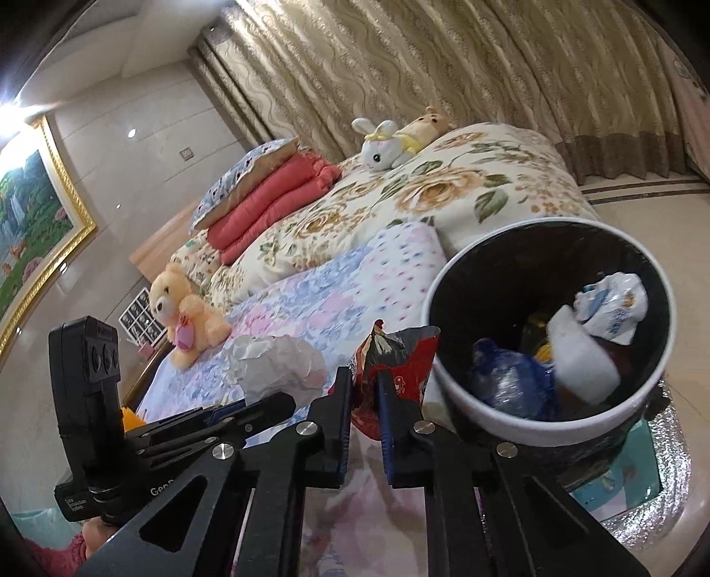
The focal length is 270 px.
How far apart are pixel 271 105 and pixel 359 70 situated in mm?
665

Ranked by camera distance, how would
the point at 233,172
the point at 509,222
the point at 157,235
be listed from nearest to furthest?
the point at 509,222, the point at 233,172, the point at 157,235

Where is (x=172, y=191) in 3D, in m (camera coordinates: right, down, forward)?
(-1.172, -0.705, 1.295)

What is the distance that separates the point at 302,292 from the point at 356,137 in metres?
1.370

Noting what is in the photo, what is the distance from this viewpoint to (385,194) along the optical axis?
22.58 inches

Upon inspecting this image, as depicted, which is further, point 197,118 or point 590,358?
point 197,118

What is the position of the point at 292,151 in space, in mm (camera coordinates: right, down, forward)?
(-253, -570, 878)

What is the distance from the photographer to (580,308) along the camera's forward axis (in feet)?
0.513

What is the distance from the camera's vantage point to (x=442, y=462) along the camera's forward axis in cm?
6.2

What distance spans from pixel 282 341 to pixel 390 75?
1.531m

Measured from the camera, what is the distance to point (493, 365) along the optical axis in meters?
0.173

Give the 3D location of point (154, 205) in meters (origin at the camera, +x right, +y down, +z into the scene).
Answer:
(-1.226, -0.591, 1.197)

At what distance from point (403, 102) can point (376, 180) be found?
2.866ft

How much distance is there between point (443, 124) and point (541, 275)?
0.810 meters

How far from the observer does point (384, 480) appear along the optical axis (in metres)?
0.156

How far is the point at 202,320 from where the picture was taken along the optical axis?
0.517 m

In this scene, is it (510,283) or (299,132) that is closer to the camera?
(510,283)

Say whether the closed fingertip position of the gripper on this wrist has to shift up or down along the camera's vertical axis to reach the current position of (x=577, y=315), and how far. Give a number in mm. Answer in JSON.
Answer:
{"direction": "up", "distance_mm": 28}

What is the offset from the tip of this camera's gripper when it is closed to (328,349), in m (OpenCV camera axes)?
(-0.038, 0.014, 0.175)

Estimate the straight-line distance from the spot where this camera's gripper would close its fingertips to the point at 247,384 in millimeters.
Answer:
81

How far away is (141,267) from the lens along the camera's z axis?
1.057 metres

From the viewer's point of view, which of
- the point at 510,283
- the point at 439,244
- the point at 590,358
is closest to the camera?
the point at 590,358

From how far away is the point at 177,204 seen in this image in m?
1.326

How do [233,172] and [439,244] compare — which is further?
[233,172]

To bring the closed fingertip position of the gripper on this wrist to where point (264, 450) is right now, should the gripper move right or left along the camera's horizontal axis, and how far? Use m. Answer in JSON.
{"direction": "left", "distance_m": 0.030}

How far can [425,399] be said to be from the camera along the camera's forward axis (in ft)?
0.622

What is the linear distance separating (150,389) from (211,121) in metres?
1.924
